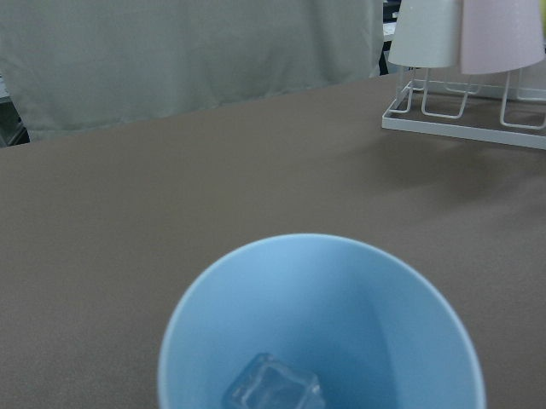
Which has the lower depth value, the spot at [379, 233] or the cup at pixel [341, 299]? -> the cup at pixel [341, 299]
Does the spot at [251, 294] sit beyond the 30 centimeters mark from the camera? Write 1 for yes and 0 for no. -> 0
